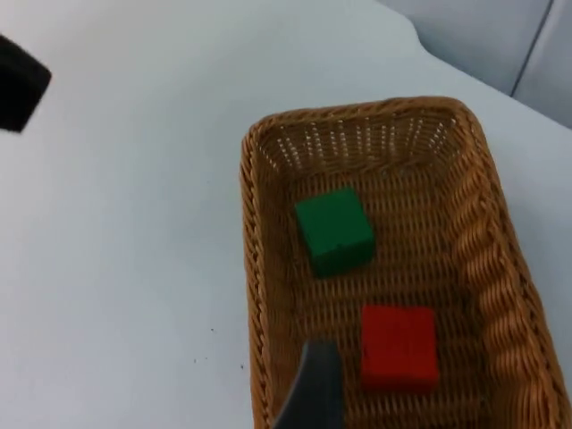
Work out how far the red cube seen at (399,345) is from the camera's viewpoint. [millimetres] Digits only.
362
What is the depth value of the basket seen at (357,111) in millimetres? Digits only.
457
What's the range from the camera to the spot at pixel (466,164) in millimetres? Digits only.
440
